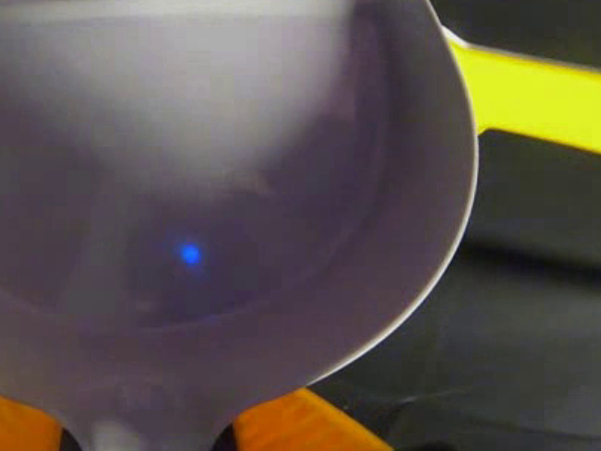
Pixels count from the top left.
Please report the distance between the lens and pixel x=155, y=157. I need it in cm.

roughly 15.1 centimeters

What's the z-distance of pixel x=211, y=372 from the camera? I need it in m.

roughly 0.126 meters

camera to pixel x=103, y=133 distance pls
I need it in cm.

roughly 14.5 centimeters

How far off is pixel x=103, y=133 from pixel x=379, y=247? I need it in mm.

roughly 101 millimeters

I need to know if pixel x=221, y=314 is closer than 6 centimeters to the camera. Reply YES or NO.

NO

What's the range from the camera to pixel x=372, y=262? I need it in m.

roughly 0.151 meters

